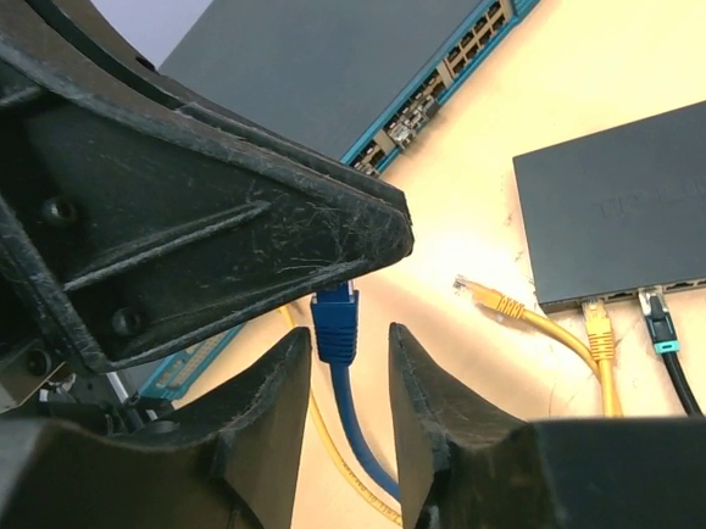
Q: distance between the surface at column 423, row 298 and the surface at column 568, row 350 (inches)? 3.9 in
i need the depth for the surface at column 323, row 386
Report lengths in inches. 13.7 in
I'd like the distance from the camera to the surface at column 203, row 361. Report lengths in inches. 15.7 in
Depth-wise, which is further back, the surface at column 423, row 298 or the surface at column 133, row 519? the surface at column 423, row 298
